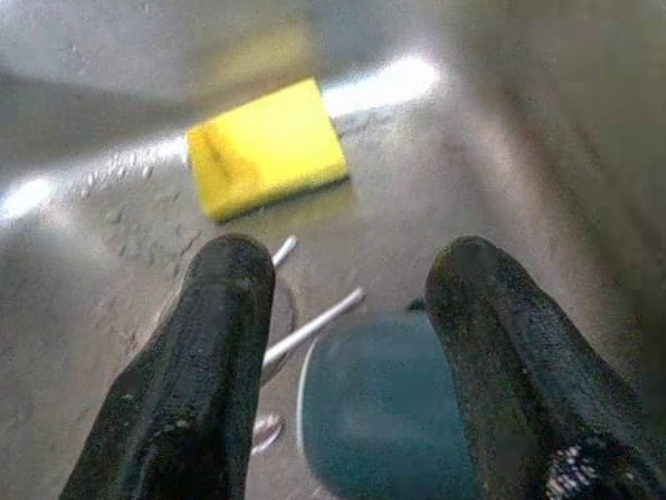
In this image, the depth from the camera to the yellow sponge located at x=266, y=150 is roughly 30.5 cm.
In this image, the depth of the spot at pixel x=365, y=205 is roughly 30.3 cm.
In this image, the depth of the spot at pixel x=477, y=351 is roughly 8.1 cm.
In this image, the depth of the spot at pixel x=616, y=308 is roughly 23.5 cm.
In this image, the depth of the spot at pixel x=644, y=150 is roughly 19.1 cm.
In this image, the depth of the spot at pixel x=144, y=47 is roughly 27.2 cm.
